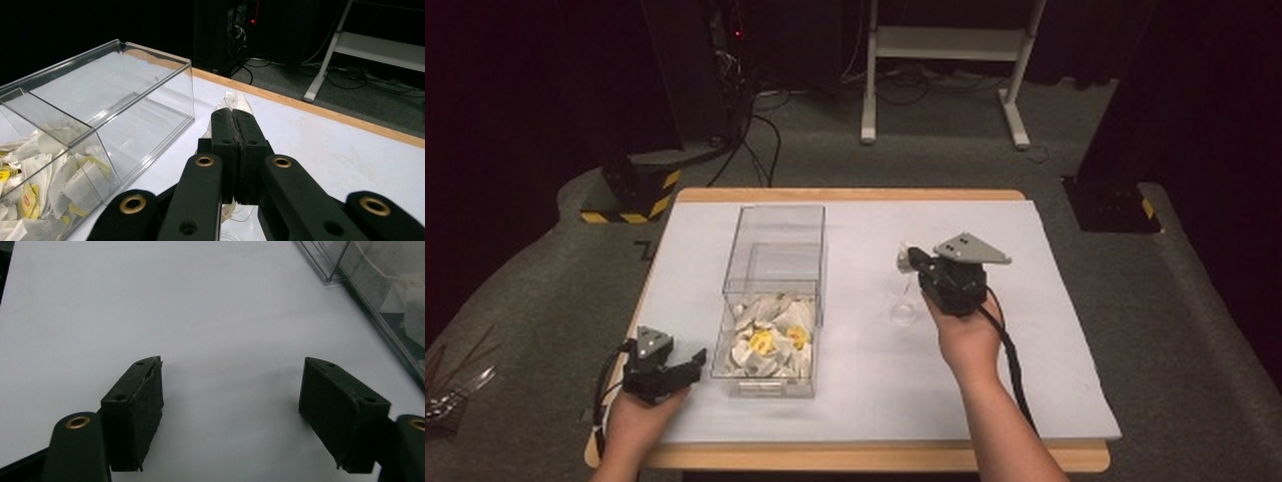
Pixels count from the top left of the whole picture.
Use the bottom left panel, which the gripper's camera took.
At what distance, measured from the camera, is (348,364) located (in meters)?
0.12

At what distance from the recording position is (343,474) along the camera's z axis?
3.73 inches

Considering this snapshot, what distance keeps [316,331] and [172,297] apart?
8.3cm

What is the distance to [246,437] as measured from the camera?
0.339 feet

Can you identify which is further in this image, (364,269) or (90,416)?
(364,269)

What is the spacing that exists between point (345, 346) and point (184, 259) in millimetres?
110

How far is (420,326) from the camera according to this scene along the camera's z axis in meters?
0.10

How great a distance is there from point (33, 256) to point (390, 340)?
227 mm

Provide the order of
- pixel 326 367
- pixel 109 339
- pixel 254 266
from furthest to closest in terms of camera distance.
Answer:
pixel 254 266 → pixel 109 339 → pixel 326 367

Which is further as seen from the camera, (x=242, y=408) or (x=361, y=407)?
(x=242, y=408)

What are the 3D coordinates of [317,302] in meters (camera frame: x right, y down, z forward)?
(0.060, -0.034, 0.140)

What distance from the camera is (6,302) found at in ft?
0.47

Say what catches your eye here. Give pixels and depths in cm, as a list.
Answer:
- box wall [357,287]: 13.3 cm

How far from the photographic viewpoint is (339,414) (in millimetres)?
71

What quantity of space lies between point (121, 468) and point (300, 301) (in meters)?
0.12

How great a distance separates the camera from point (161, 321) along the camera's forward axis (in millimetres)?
134

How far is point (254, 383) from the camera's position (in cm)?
11.6

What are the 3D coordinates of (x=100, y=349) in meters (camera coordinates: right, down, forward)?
(-0.058, -0.006, 0.126)
